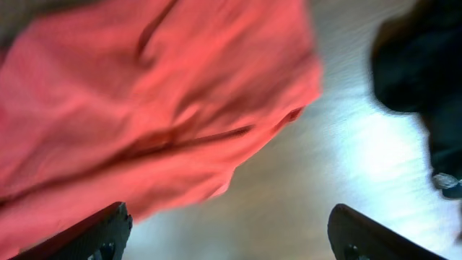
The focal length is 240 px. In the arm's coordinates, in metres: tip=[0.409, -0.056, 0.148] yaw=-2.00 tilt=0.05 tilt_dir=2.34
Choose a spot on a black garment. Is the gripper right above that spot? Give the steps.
Black garment: pixel (417, 55)
Spot straight below the gripper: (232, 99)
Error right in the image: about 0.158 m
Error up in the image: about 0.041 m
Image right, in the arm's axes = (cos(yaw), sin(yaw)) = (cos(-2.00), sin(-2.00)) = (-0.416, -0.909)
Image up, in the arm's axes = (-sin(yaw), cos(yaw)) = (0.909, -0.416)
Move = error right * image right + error up * image up = 0.158 * (-0.416, -0.909) + 0.041 * (0.909, -0.416) = (-0.028, -0.161) m
Goal = tip + move = (0.409, -0.056) + (-0.028, -0.161) = (0.381, -0.217) m
Distance to move = sqrt((-0.028)^2 + (-0.161)^2) = 0.163 m
Lined up (within 0.02 m)? 0.163 >= 0.02, so no
